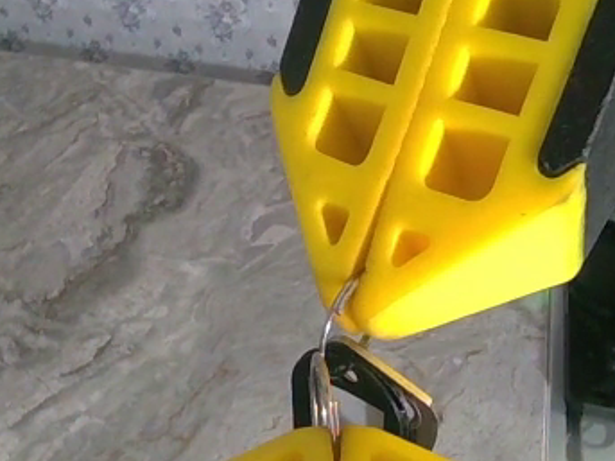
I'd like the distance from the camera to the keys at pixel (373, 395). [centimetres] 10.8
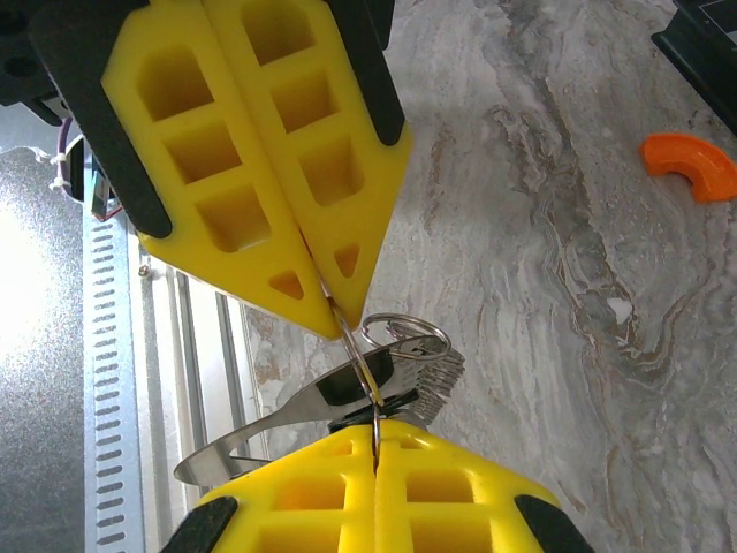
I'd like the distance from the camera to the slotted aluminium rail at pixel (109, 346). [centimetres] 35.7
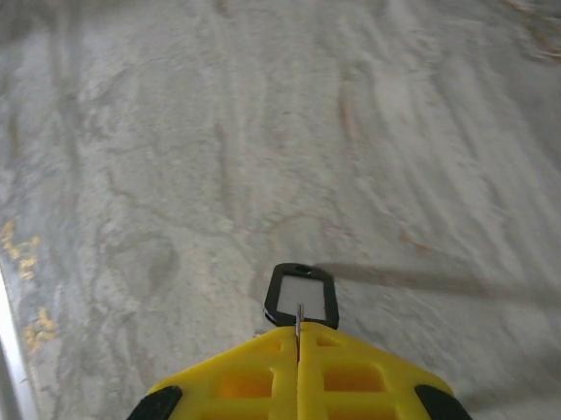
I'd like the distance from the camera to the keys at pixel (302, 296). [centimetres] 12.4
